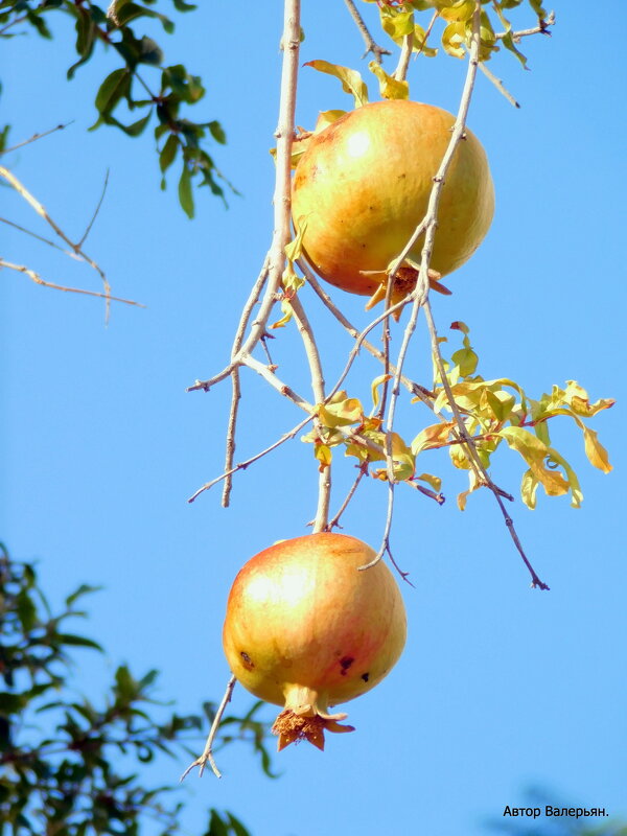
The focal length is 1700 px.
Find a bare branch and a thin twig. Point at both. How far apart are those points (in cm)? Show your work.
Bare branch: pixel (236, 380), depth ≈ 80.9 cm
Thin twig: pixel (473, 450), depth ≈ 73.4 cm
Gap across the image ≈ 11.1 cm
Depth gap = 80.9 - 73.4 = 7.5 cm
Total distance = sqrt(gap across the image^2 + depth gap^2) = sqrt(11.1^2 + 7.5^2) = 13.4 cm
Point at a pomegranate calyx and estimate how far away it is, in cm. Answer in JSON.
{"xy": [305, 727], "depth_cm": 76.7}
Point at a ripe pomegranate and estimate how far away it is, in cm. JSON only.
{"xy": [312, 629], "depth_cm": 74.0}
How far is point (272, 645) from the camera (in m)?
0.747
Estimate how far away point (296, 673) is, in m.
0.752
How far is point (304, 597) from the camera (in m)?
0.741
